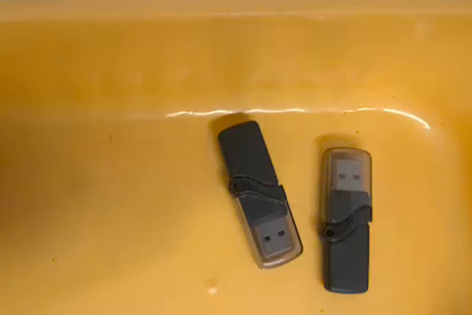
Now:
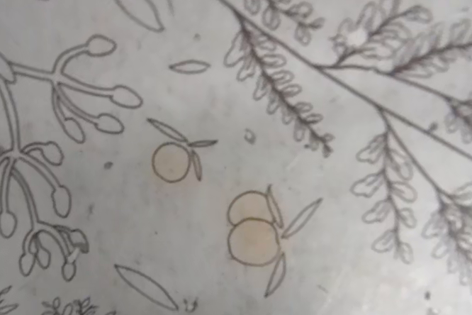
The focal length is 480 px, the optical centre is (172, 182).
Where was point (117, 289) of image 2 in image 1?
out of view
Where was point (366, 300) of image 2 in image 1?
out of view
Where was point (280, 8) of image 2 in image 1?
out of view
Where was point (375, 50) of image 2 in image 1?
out of view
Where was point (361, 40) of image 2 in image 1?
out of view
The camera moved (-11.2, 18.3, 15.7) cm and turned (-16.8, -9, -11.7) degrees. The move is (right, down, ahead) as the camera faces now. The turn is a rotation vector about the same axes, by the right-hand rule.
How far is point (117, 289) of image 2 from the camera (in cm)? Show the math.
Same point in image 1: out of view, so can't triangulate
Estimated depth ~ 8.9 cm
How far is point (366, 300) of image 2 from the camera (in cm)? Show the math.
Same point in image 1: out of view, so can't triangulate
Estimated depth ~ 8.7 cm
